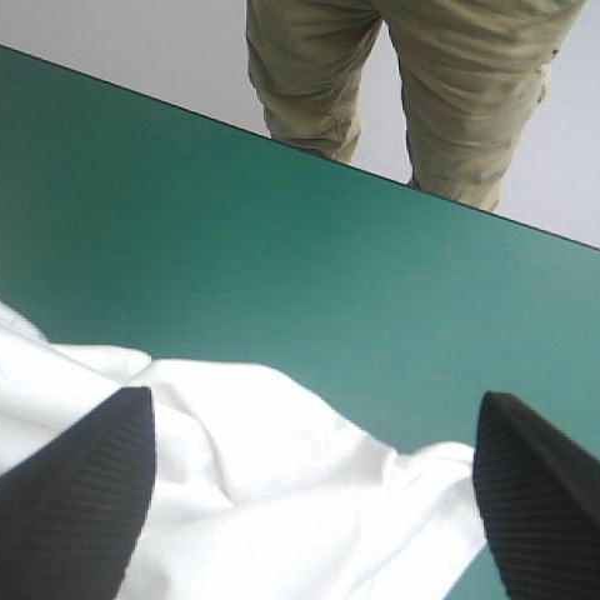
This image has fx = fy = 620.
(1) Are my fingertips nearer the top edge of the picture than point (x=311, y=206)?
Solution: no
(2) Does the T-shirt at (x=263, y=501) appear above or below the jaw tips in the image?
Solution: below
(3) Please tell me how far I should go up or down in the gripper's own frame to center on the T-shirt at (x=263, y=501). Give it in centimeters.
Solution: down by 13.0
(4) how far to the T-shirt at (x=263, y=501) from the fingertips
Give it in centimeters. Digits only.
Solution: 18.5
